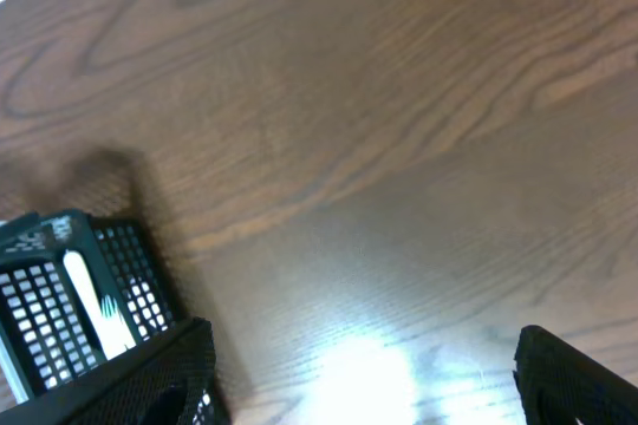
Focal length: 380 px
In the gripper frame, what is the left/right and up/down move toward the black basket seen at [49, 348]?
12.4 in to the left; 8.4 in down
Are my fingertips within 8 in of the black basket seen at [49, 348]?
no
